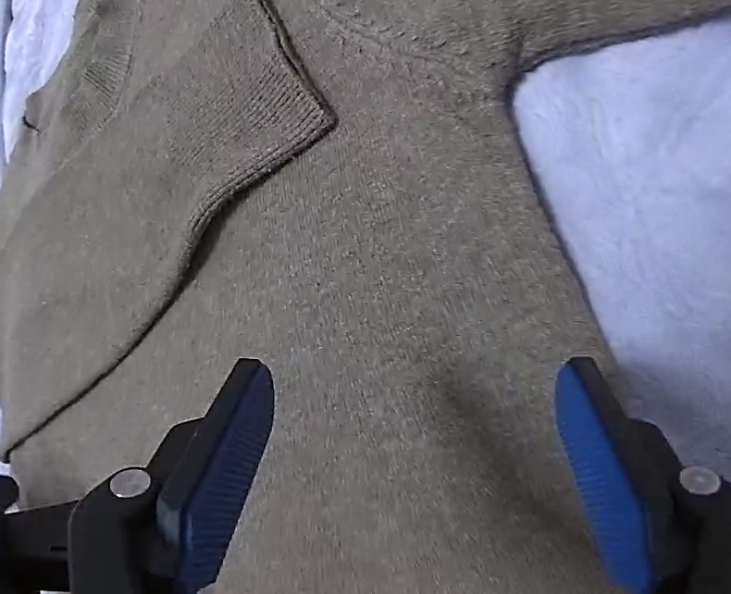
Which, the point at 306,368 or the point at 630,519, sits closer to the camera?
the point at 630,519

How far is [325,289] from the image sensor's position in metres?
0.191

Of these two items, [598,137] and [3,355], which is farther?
[3,355]

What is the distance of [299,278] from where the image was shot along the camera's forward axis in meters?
0.197

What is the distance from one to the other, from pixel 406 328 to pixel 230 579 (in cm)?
14.4

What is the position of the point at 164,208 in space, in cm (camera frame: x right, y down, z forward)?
(-9.1, -3.8, 24.3)

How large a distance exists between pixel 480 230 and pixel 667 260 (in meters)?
0.053

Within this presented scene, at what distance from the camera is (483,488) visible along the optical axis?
15.8cm

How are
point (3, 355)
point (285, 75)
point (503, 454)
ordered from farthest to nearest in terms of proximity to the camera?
point (3, 355), point (285, 75), point (503, 454)

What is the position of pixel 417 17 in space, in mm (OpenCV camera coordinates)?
(16, -90, 168)

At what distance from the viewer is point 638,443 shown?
82mm

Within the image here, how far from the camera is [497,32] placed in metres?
0.151

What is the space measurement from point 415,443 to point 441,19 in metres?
0.133

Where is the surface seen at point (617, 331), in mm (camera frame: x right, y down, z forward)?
(66, 10, 140)

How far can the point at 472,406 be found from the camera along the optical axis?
0.160 meters

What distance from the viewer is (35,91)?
1.117 feet

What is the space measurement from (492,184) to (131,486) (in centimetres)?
12.1

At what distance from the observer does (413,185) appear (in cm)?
17.1

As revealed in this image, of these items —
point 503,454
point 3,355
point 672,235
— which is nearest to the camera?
point 672,235

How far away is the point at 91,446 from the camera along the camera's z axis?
28.6 centimetres

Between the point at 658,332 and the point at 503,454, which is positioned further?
the point at 503,454

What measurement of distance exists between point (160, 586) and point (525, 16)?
160mm

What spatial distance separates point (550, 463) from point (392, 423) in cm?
5.2
